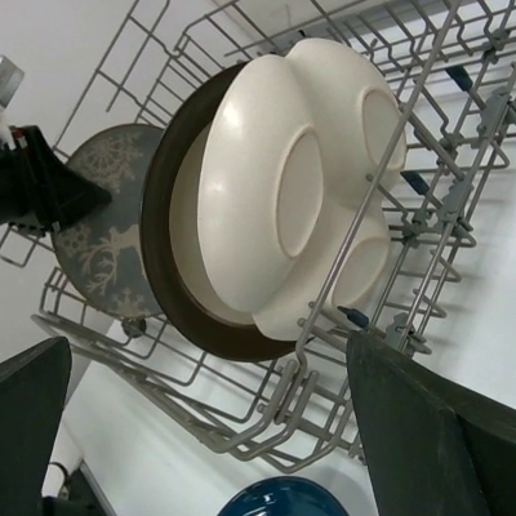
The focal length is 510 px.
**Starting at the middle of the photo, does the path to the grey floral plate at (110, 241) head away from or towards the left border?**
towards

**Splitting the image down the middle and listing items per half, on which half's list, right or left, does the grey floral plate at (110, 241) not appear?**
right

